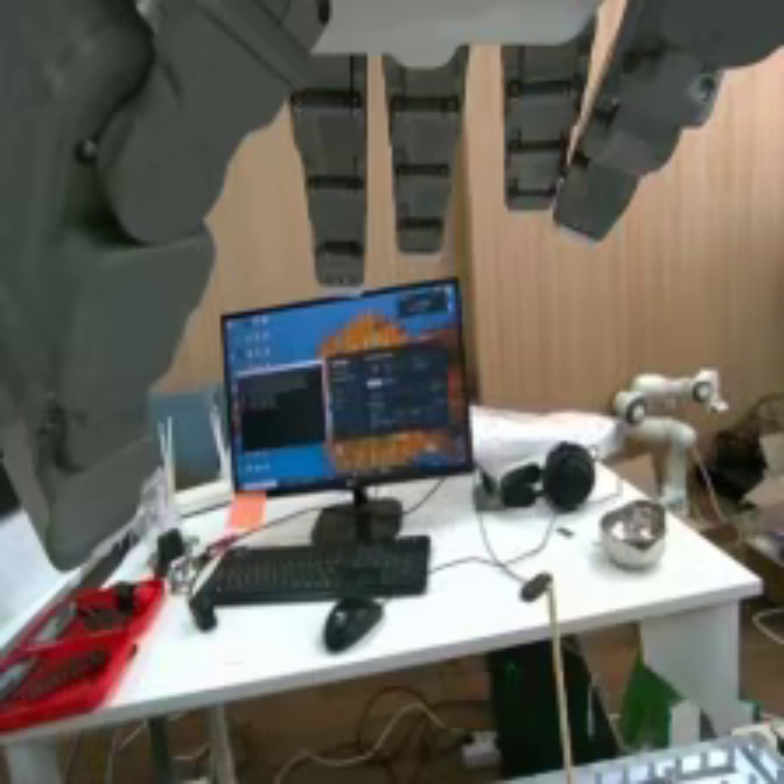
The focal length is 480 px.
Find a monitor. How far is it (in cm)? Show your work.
Pixel: (355, 393)
Opposite edges: (232, 422), (466, 403)
Span in the image = sqrt((466 - 232)**2 + (422 - 403)**2) = 235 px
Actual span ~ 53.0 cm
Distance from the camera = focal length * actual span / span in the image = 480 * 53.0 / 235 = 108.3 cm
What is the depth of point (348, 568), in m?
0.914
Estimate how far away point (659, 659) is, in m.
0.781
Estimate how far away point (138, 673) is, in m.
0.750
